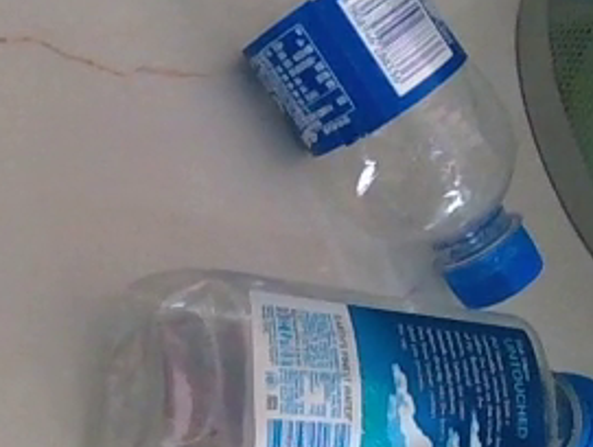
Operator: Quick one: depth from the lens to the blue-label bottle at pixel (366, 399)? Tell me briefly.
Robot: Close to 20.3 centimeters.
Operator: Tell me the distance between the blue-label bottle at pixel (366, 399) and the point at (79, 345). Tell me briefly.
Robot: About 7.4 centimeters apart.
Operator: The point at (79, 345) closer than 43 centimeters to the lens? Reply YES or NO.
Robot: YES.
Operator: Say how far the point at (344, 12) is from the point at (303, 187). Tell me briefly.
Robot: Roughly 6.3 centimeters in a straight line.
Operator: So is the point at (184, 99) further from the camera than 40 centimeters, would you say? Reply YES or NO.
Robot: NO.
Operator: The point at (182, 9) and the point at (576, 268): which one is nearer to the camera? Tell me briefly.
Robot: Should be the point at (182, 9).
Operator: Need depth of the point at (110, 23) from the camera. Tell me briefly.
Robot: Roughly 26.0 centimeters from the viewpoint.
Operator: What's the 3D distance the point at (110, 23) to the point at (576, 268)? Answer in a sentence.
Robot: That's roughly 21.9 centimeters.
